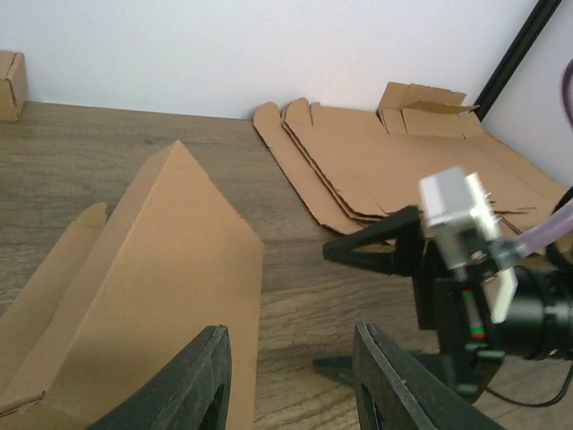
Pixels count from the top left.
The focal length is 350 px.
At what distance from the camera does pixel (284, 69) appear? 61.5 centimetres.
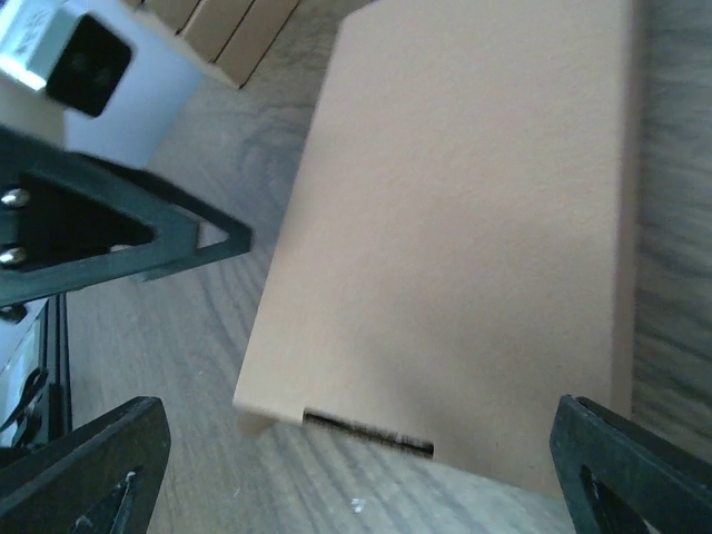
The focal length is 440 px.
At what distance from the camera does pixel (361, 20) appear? 22.2 centimetres.
